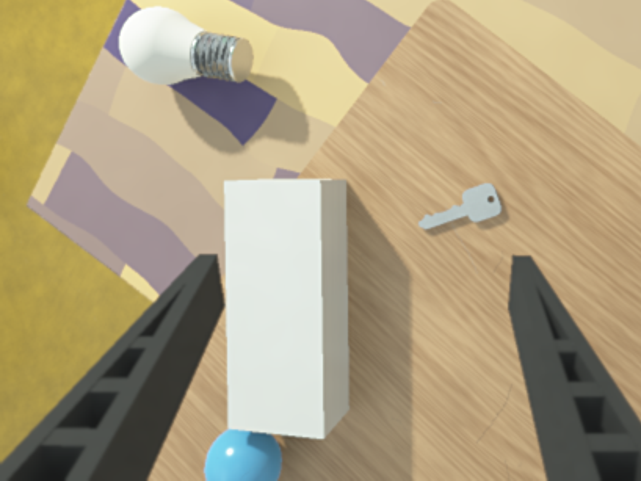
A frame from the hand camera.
- For alignment with the key at (x=470, y=207), is a rightward move of the end effector required? Write 1 for yes and 0 for no.
= 1
- What horizontal-and-vertical displacement aligns the gripper with the ball at (x=243, y=456) in cm?
= left 8.1, down 20.2
- Alignment to the block at (x=287, y=306), two components please: lateral and vertical. I need it in cm.
= left 5.5, down 12.0
